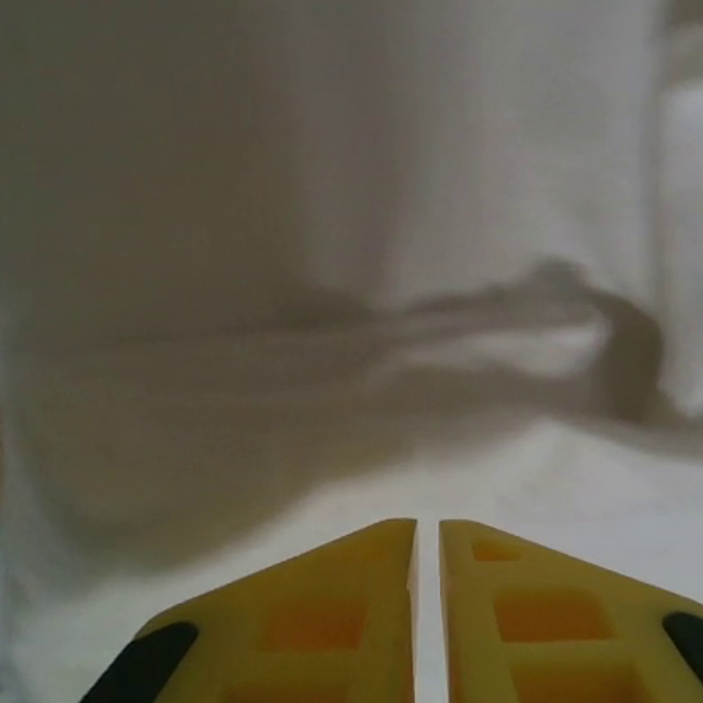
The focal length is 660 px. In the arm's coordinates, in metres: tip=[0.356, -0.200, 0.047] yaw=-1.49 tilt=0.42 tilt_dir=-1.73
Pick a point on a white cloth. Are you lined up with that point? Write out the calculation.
White cloth: pixel (348, 201)
Going straight down, the gripper lands at: (377, 449)
Gap right in the picture ≈ -0.001 m
Gap up in the picture ≈ 0.044 m
Picture right, in the arm's axes = (cos(yaw), sin(yaw)) = (cos(-1.49), sin(-1.49)) = (0.081, -0.997)
Picture up, in the arm's axes = (-sin(yaw), cos(yaw)) = (0.997, 0.081)
Move = gap right × picture right + gap up × picture up = -0.001 × (0.081, -0.997) + 0.044 × (0.997, 0.081) = (0.044, 0.005) m
Target = tip + move = (0.356, -0.200) + (0.044, 0.005) = (0.400, -0.195) m
Length of the move = √(0.044² + 0.005²) = 0.044 m
Lined up (within 0.02 m)? 0.044 ≥ 0.02, so no
